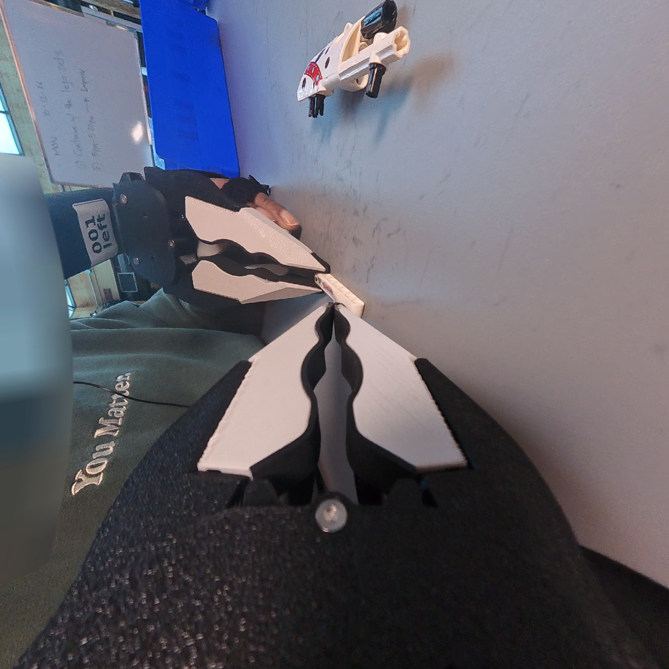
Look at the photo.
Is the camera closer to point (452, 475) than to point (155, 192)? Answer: Yep
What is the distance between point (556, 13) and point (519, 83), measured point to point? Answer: Roughly 12 millimetres
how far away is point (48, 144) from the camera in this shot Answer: Roughly 1758 millimetres
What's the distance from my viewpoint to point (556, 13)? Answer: Roughly 65 millimetres
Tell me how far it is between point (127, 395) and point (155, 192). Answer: Roughly 185 millimetres
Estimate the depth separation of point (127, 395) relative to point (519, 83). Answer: Roughly 188 millimetres
